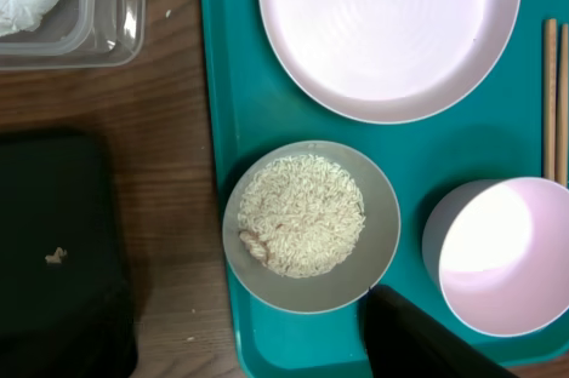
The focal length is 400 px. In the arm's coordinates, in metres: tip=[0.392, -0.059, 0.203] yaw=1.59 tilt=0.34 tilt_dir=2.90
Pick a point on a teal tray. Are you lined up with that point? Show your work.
Teal tray: pixel (477, 142)
Going straight down, the gripper lands at: (225, 173)
Gap right in the picture: about 0.201 m
Gap up in the picture: about 0.024 m
Picture right, in the arm's axes = (cos(yaw), sin(yaw)) = (cos(1.59), sin(1.59)) = (-0.019, 1.000)
Picture up, in the arm's axes = (-sin(yaw), cos(yaw)) = (-1.000, -0.019)
Move = gap right * picture right + gap up * picture up = 0.201 * (-0.019, 1.000) + 0.024 * (-1.000, -0.019) = (-0.028, 0.201) m
Goal = tip + move = (0.392, -0.059) + (-0.028, 0.201) = (0.364, 0.142) m
Length of the move = sqrt((-0.028)^2 + 0.201^2) = 0.203 m
Lined up (within 0.02 m)? 0.203 >= 0.02, so no
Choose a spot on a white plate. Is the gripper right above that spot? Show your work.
White plate: pixel (388, 13)
Going straight down, the gripper lands at: (225, 173)
Gap right in the picture: about 0.119 m
Gap up in the picture: about 0.119 m
Picture right, in the arm's axes = (cos(yaw), sin(yaw)) = (cos(1.59), sin(1.59)) = (-0.019, 1.000)
Picture up, in the arm's axes = (-sin(yaw), cos(yaw)) = (-1.000, -0.019)
Move = gap right * picture right + gap up * picture up = 0.119 * (-0.019, 1.000) + 0.119 * (-1.000, -0.019) = (-0.121, 0.117) m
Goal = tip + move = (0.392, -0.059) + (-0.121, 0.117) = (0.271, 0.058) m
Length of the move = sqrt((-0.121)^2 + 0.117^2) = 0.168 m
Lined up (within 0.02 m)? 0.168 >= 0.02, so no
